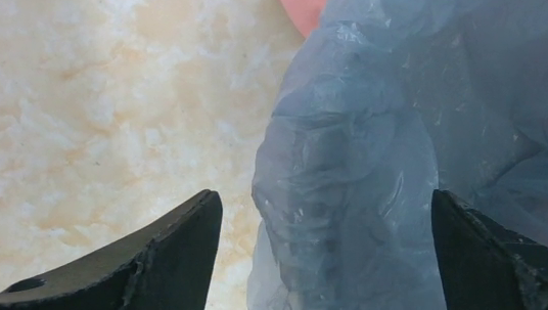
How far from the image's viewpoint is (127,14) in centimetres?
40.4

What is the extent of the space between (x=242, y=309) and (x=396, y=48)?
322mm

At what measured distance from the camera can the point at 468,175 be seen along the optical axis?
35.6cm

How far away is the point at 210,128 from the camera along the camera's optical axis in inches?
15.76

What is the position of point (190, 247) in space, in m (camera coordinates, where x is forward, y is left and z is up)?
(0.121, 0.022, -0.024)

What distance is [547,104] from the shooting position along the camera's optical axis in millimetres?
299

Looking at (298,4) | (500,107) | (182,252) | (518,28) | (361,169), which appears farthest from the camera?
(298,4)

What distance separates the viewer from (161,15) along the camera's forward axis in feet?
1.32

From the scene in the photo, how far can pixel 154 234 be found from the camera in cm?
10.8

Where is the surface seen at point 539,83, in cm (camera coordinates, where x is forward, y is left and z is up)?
(28.1, -18.1, 4.9)

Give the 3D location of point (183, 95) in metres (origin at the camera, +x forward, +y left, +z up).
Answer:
(0.401, 0.079, 0.053)

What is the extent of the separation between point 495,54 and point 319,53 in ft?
0.69

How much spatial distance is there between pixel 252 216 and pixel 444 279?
0.28 m

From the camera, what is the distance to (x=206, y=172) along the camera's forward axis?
1.317ft

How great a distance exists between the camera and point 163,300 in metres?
0.10

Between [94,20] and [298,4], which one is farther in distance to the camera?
[94,20]

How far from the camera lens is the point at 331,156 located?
4.88 inches

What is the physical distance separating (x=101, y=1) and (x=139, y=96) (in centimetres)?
9.1

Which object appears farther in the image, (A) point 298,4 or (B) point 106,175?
(B) point 106,175

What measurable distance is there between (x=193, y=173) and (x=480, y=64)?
0.830ft

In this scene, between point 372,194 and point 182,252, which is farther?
point 372,194

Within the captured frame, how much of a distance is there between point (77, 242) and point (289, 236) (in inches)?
13.57

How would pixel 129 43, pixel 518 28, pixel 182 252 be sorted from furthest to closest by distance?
pixel 129 43 > pixel 518 28 > pixel 182 252
